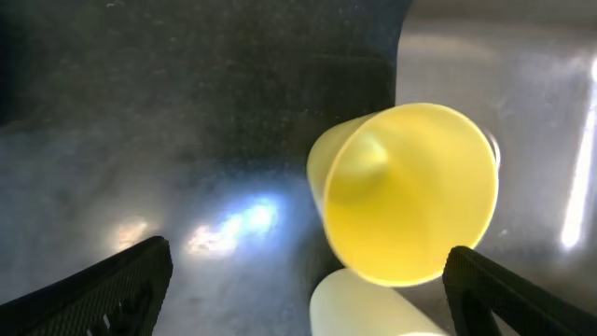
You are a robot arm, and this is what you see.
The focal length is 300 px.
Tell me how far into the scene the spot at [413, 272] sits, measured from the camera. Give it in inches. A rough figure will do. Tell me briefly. The distance between the lens and the spot at [413, 272] is 5 inches.
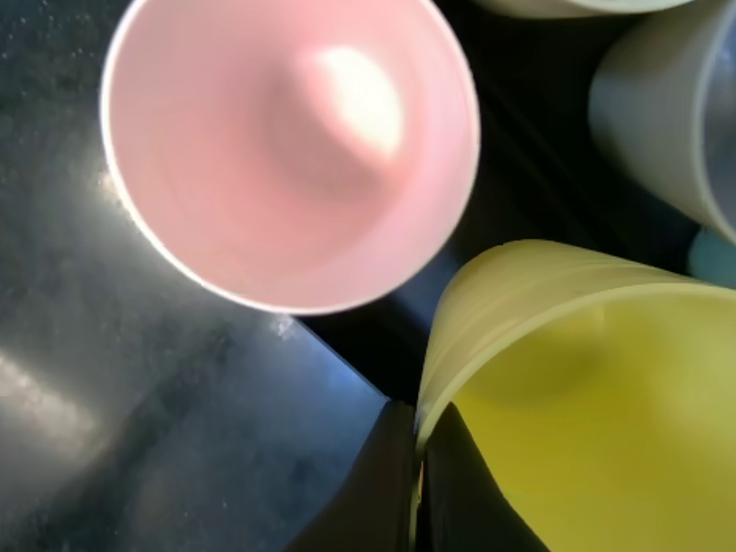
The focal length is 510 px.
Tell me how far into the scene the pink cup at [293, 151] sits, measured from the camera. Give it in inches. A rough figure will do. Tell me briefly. The distance between the lens and the pink cup at [293, 151] is 6 inches.
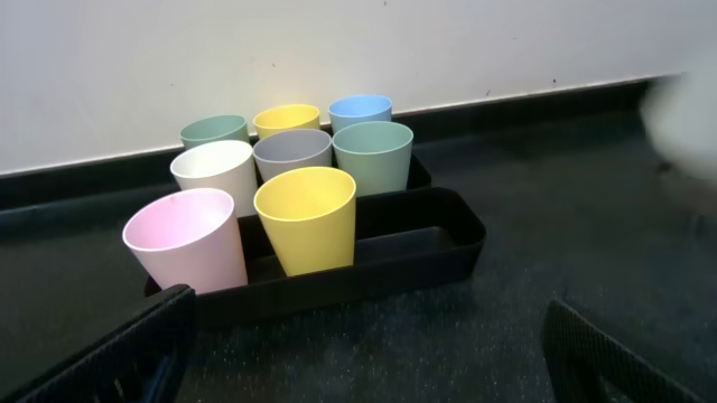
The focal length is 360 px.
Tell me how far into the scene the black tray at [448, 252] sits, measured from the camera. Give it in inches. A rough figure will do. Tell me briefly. The distance between the lens and the black tray at [448, 252] is 11 inches.
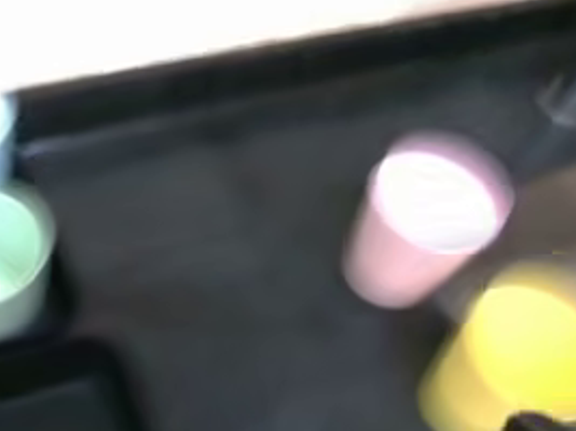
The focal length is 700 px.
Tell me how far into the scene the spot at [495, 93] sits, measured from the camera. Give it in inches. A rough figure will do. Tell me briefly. The distance between the lens and the spot at [495, 93] is 28 inches.
